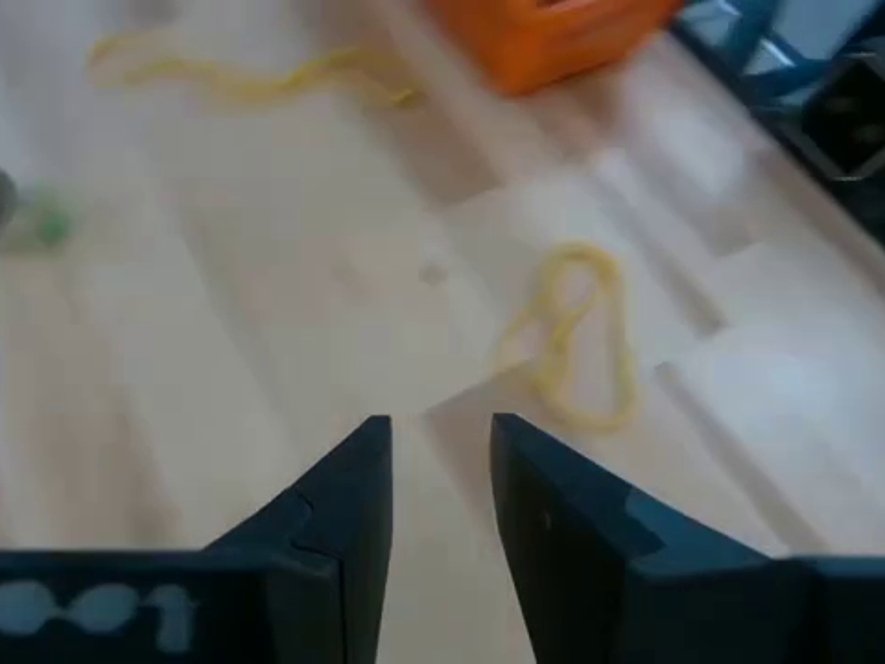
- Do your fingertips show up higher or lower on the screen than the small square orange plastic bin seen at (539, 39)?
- lower
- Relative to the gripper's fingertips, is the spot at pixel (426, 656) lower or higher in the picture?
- lower
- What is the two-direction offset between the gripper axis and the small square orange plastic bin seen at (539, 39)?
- right: 2.0 inches and up: 3.5 inches
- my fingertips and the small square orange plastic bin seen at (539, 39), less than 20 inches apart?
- yes
